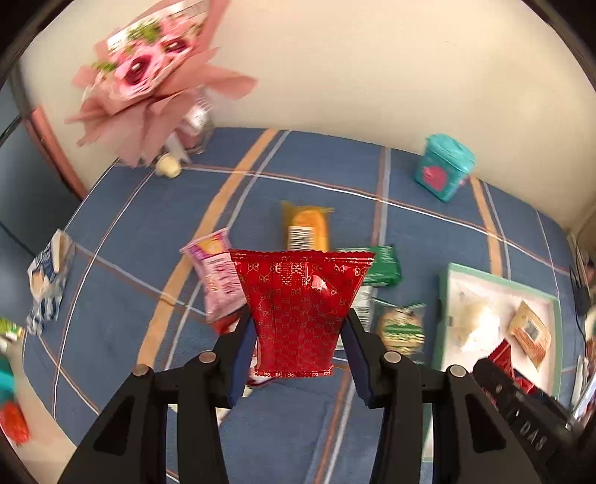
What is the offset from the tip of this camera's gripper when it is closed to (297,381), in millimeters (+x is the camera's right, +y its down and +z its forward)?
(1, 93, 77)

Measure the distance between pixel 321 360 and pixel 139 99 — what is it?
1.226 ft

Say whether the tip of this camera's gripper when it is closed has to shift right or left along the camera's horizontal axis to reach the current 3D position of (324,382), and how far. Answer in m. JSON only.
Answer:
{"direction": "right", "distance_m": 0.028}

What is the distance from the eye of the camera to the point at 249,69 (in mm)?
345

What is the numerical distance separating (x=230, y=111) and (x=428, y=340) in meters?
0.57

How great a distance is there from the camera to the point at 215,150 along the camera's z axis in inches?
15.50

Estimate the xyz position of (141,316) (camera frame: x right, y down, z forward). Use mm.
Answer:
(-199, 77, 237)

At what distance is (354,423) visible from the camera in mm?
182

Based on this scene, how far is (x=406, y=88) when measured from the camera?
0.996ft

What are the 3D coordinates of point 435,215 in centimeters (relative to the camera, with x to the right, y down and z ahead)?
(21.3, -6.3, 30.4)

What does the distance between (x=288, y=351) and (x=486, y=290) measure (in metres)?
0.30

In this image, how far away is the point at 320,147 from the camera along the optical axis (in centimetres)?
38.1

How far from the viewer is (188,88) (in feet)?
0.69

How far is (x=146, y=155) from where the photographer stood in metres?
0.28

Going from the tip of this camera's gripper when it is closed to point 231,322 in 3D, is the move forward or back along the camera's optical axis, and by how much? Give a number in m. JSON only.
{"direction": "forward", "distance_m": 0.085}

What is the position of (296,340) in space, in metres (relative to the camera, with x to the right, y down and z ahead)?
(0.000, 0.043, 0.111)

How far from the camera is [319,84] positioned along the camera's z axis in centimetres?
35.2

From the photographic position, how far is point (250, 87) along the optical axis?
0.28 m

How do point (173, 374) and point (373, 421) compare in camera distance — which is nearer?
point (173, 374)

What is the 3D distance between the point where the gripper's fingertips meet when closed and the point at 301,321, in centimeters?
2.6

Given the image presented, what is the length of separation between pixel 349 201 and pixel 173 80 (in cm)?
30.5

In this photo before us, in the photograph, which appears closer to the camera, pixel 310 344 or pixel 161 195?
pixel 310 344

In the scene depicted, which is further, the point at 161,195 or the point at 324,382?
the point at 161,195

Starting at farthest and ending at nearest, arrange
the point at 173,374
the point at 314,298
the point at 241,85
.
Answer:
the point at 241,85 → the point at 314,298 → the point at 173,374

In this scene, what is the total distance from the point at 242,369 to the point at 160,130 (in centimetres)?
33.7

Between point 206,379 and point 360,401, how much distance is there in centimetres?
19.3

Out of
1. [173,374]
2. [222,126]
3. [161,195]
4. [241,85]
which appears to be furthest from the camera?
[222,126]
